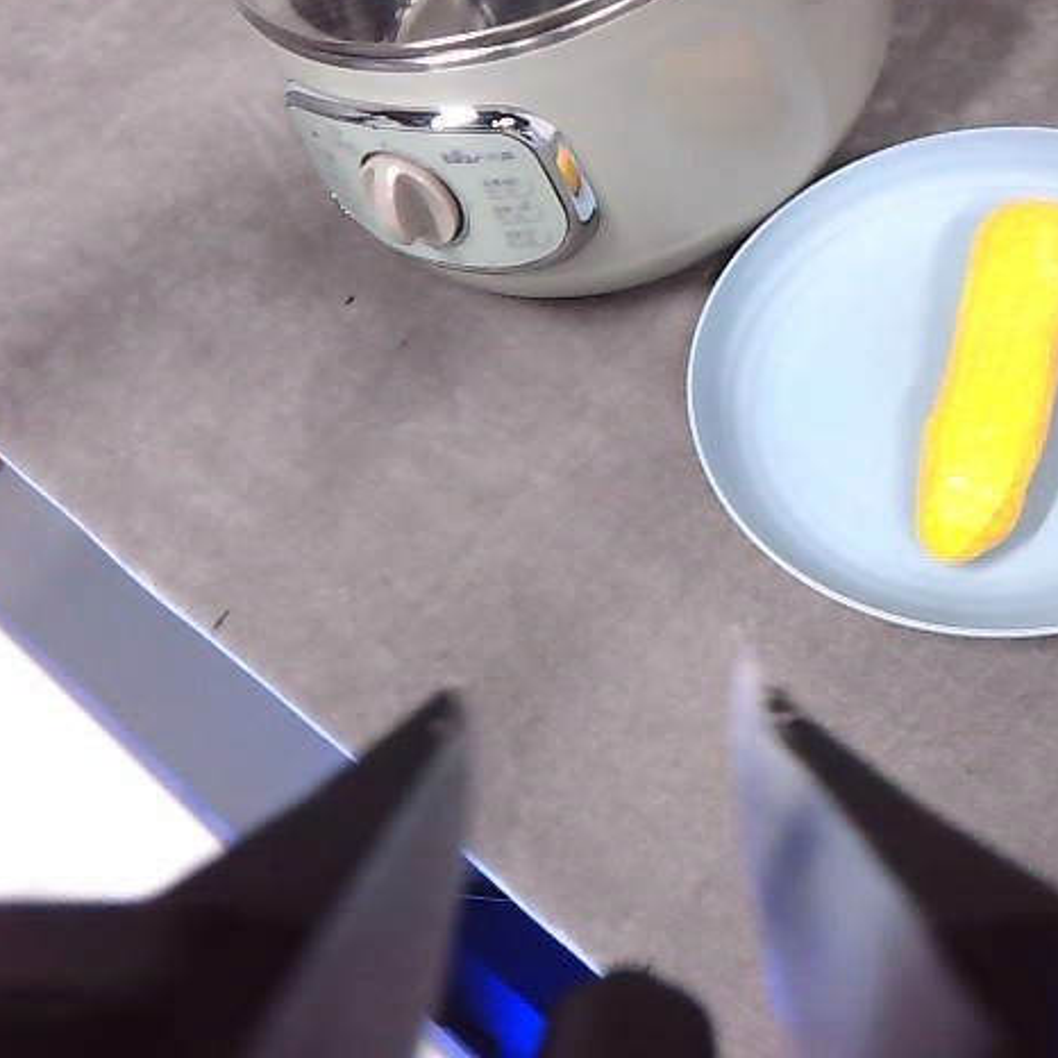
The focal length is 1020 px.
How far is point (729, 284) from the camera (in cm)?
38.5
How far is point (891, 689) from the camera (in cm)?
32.7
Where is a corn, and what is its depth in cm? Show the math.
Location: (1029, 273)
Edge pixels: (955, 560), (1047, 202)
Size in the image = √((1047 - 955)² + (560 - 202)²) = 370 px
Physical size ≈ 12.7 cm
Distance from the camera = focal length · physical size / size in the image = 1020 · 12.7 / 370 = 35.0 cm
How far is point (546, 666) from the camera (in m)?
0.36
